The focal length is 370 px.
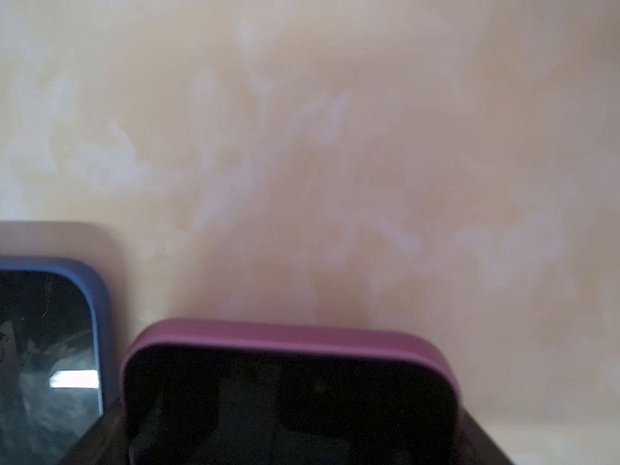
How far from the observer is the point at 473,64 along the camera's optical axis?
0.306 ft

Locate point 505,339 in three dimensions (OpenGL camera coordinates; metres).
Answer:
(0.054, -0.027, -0.109)

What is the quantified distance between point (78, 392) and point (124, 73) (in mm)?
80

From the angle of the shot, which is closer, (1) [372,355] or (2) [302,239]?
(1) [372,355]

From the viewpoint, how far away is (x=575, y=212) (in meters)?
0.102

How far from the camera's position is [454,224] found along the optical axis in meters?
0.102

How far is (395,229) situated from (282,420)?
0.052m

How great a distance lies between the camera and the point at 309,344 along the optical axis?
8.0 cm

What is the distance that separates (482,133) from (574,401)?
7.6 cm

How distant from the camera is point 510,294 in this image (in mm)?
106

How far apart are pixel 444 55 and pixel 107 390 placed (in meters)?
0.121

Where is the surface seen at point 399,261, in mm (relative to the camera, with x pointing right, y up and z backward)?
(24, -7, -103)

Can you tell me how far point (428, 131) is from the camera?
0.096 metres

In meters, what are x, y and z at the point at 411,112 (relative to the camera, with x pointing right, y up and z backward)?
(0.026, 0.029, -0.095)

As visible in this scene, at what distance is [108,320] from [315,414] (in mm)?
58

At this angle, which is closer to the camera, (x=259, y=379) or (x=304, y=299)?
(x=259, y=379)

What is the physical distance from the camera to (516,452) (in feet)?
0.381

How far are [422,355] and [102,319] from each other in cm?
7.9

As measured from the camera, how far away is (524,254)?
4.10 inches

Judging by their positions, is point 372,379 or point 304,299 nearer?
point 372,379

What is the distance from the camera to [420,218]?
0.331ft
